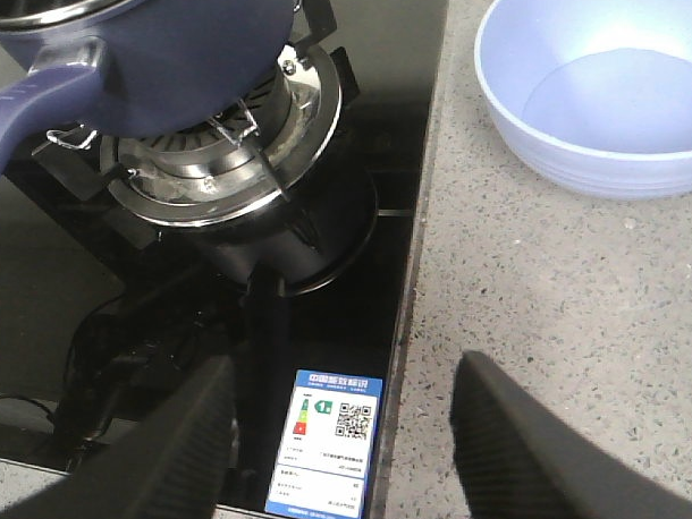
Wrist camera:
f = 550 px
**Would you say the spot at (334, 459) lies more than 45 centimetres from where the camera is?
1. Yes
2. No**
2

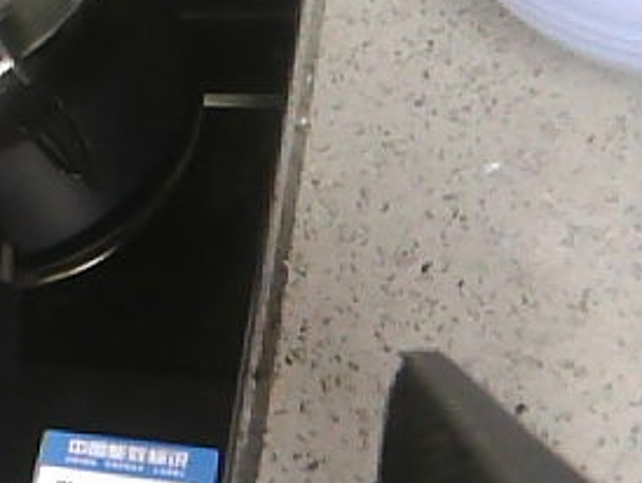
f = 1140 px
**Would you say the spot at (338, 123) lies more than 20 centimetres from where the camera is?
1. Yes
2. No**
1

